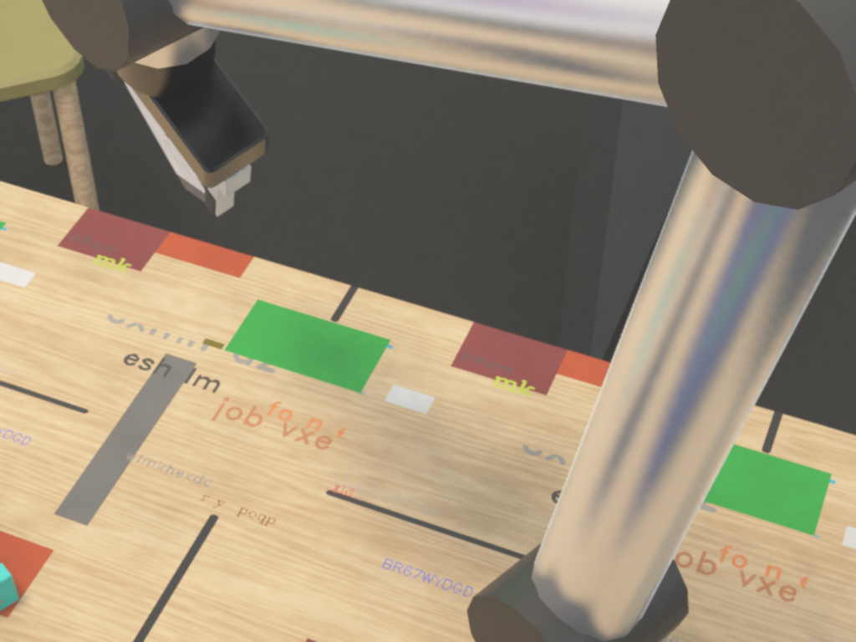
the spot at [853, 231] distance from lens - 2367 millimeters.
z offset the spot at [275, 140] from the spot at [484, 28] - 1878 millimeters.
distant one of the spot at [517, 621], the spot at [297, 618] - The spot at [297, 618].
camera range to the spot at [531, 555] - 920 millimeters.
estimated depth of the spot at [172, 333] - 1226 millimeters.
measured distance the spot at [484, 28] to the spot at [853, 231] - 1853 millimeters.
